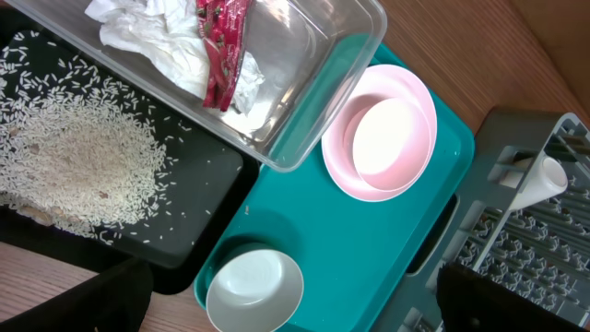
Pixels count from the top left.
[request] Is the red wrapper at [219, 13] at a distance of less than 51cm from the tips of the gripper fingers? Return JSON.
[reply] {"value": true}
